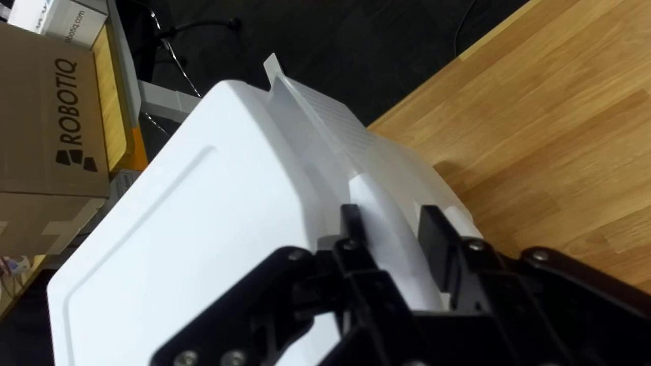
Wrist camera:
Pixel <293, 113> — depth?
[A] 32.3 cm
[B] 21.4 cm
[B] 21.4 cm
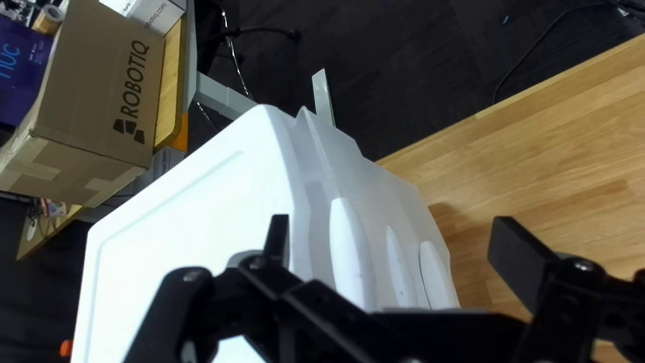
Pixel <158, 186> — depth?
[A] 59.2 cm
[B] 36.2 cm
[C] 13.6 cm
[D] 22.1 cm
[B] 36.2 cm
